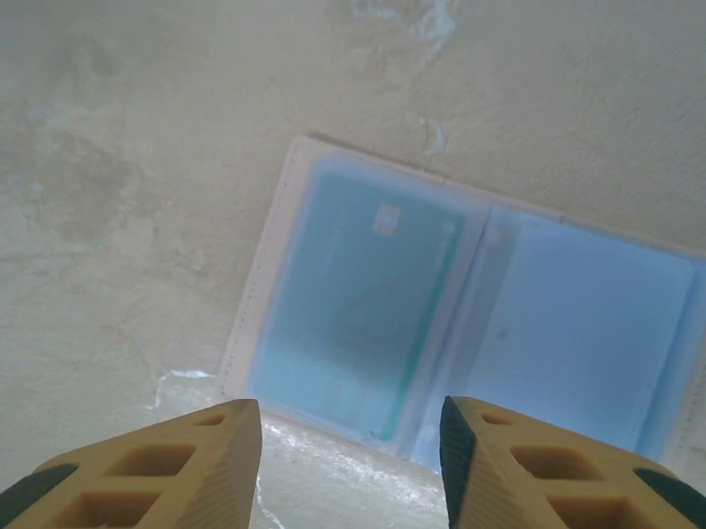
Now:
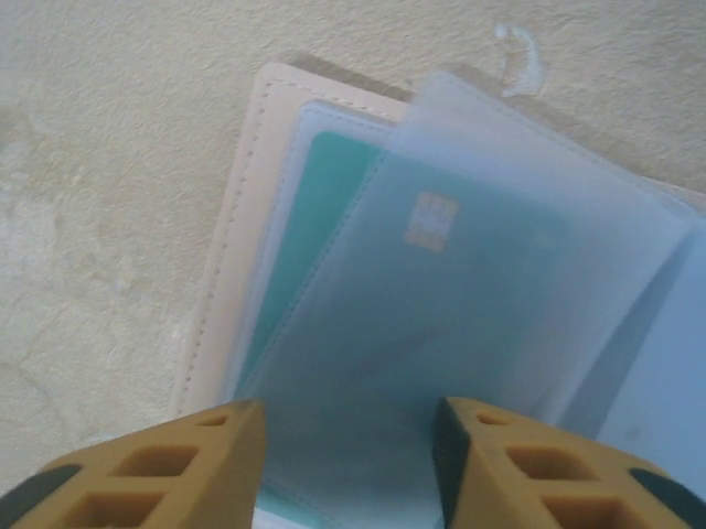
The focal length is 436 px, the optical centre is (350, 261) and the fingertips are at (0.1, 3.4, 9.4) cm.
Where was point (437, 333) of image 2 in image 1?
[392, 280]
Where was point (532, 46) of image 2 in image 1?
[438, 128]
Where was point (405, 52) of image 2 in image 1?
[371, 130]
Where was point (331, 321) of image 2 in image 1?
[332, 276]
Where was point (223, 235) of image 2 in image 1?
[268, 231]
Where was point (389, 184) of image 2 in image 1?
[364, 199]
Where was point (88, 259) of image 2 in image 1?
[174, 253]
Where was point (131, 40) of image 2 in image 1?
[211, 122]
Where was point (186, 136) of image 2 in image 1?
[243, 176]
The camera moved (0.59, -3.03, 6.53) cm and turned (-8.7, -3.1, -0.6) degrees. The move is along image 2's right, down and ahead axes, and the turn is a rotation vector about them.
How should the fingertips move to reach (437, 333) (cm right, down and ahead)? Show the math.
In image 1: (392, 280)
Lens distortion: small
Without the rotation = (392, 280) rotated by (8.7, 3.1, 0.6) degrees = (416, 214)
Shift in y = 214 − 333 = -119 px
Pixels from centre = 214 − 261 = -47 px
Depth = (focal length × move down − pixels from centre × move ahead) / shift = (436 × (-3.03) − (-47) × 6.53) / (-119) = (-1321.08 − (-306.91)) / (-119) = -1014.17 / (-119) = 8.5 cm
Right of the camera = (x − centre x) × depth / focal length = (437 − 350) × 8.5 / 436 = 1.7 cm
Down from the camera = (y − centre y) × depth / focal length = (333 − 261) × 8.5 / 436 = 1.4 cm
From the fingertips = (right, down, depth) − fingertips = (1.7, 1.4, 8.5) − (0.1, 3.4, 9.4) = (1.6, -2.0, -0.9) cm
If I closed now, would that point be between the fingertips? no
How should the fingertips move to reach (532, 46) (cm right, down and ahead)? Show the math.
In image 1: (438, 128)
Lens distortion: small
Without the rotation = (438, 128) rotated by (8.7, 3.1, 0.6) degrees = (471, 50)
Shift in x = 471 − 532 = -61 px
Pixels from centre = 471 − 350 = 121 px
Depth = (focal length × move right − pixels from centre × move ahead) / shift = (436 × 0.59 − 121 × 6.53) / (-61) = (257.24 − 790.13) / (-61) = -532.89 / (-61) = 8.7 cm
Right of the camera = (x − centre x) × depth / focal length = (532 − 350) × 8.7 / 436 = 3.6 cm
Down from the camera = (y − centre y) × depth / focal length = (46 − 261) × 8.7 / 436 = -4.3 cm
From the fingertips = (right, down, depth) − fingertips = (3.6, -4.3, 8.7) − (0.1, 3.4, 9.4) = (3.5, -7.7, -0.7) cm
If I closed now, would that point be between the fingertips? no
